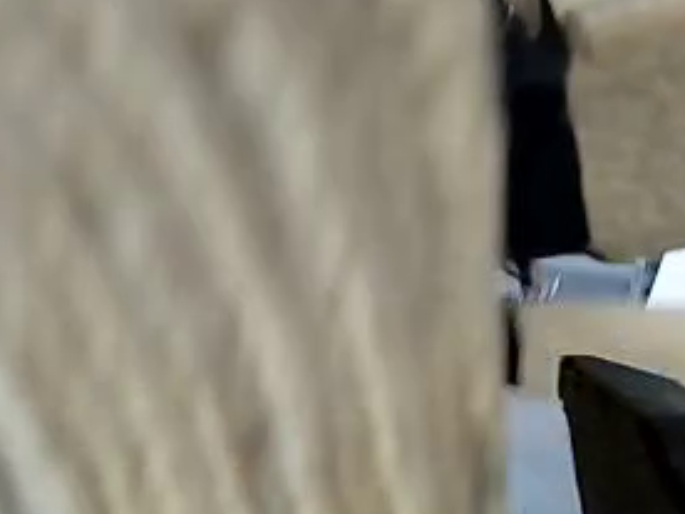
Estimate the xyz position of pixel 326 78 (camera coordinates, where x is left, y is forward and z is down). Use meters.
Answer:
(0.001, 0.053, -0.012)

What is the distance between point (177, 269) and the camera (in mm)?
54

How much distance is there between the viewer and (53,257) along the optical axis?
5.4 centimetres

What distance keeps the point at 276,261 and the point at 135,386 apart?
0.014 m

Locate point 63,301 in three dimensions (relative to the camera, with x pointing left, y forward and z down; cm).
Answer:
(1.9, 5.4, 0.3)

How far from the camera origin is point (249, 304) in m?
0.054

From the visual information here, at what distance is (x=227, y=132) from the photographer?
0.053m

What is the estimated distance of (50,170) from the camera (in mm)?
53

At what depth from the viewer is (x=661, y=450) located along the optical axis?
65mm

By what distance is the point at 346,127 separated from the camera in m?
0.053

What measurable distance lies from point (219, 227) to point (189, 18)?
1.3 centimetres

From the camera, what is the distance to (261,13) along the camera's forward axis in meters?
0.052

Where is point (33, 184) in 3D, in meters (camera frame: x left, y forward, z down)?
(0.020, 0.053, -0.005)

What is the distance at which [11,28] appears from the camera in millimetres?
52
